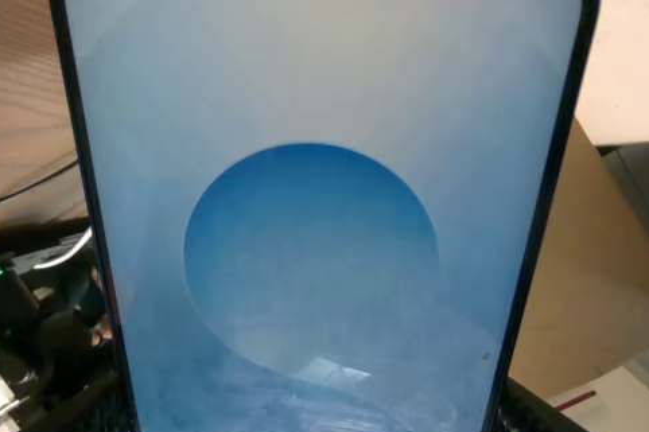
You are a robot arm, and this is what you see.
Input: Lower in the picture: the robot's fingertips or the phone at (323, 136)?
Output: the robot's fingertips
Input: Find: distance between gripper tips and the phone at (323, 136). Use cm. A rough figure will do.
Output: 6 cm
